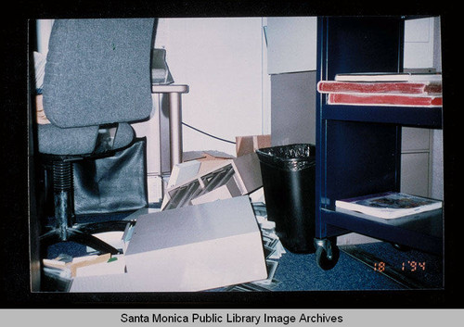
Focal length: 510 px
Input: Before I go further, how long is the black trash can (m)? Digits only.
Output: 0.39
Input: What's the depth to the black trash can (m)? Digits only.
Output: 1.84
Input: Could you tell me how far apart the black trash can at [290, 193] and the red book at [380, 87] really are (m)? Digits only.
Output: 0.51
Input: I'd like the real length of the red book at [380, 87], please. [m] Digits only.
Output: 0.37
